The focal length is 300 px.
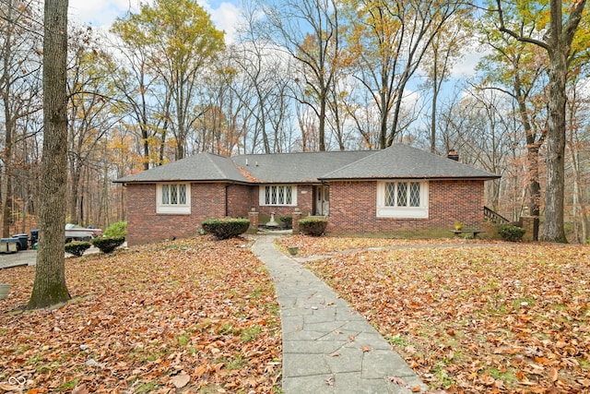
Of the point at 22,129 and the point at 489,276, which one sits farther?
the point at 22,129

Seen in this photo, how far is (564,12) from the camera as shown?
14188 millimetres

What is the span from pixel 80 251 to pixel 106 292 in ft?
29.3

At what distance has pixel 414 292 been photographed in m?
5.50

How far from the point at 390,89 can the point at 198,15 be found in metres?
15.6

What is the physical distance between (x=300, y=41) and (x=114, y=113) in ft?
50.8

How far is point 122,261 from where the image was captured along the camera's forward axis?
1100 centimetres

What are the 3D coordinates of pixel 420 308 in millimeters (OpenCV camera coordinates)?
(2003, 1775, 4730)

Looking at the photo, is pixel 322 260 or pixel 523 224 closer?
pixel 322 260

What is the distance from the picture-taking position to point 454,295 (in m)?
5.12

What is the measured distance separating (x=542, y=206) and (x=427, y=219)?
9.00 meters

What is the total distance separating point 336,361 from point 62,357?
138 inches

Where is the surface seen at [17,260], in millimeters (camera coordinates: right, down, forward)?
(-13318, 3058, 14289)

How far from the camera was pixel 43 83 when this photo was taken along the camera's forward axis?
20.0 feet

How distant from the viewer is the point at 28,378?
3416 mm

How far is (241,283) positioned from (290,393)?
4113 millimetres

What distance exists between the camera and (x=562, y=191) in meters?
11.5

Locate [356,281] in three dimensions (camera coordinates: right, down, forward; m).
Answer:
(1.32, 1.82, 6.39)

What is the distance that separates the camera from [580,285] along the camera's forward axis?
5066 mm

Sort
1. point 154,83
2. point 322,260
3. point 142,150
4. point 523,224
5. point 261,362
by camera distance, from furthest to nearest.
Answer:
point 142,150, point 154,83, point 523,224, point 322,260, point 261,362

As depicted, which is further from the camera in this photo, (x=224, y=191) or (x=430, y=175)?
(x=224, y=191)

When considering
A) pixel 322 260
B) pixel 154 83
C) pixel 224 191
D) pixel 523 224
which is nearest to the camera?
pixel 322 260

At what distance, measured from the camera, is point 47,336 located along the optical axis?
4.63 metres
